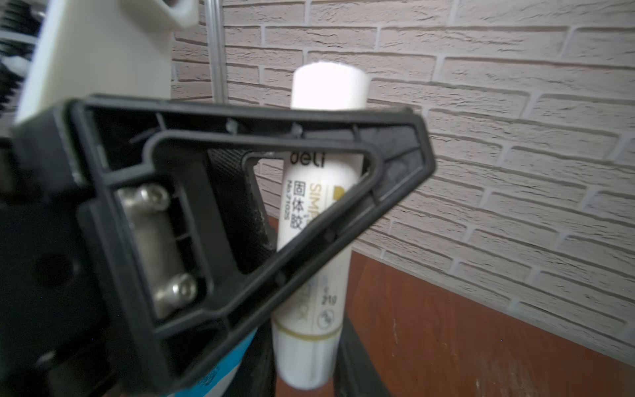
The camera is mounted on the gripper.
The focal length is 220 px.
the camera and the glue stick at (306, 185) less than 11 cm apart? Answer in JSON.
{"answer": true}

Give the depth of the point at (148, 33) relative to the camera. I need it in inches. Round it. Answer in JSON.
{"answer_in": 3}

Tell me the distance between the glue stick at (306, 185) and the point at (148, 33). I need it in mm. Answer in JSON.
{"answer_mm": 86}

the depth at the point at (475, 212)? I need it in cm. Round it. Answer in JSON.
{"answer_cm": 52}

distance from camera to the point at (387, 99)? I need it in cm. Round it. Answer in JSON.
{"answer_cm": 53}

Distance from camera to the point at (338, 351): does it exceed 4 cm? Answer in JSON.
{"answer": true}

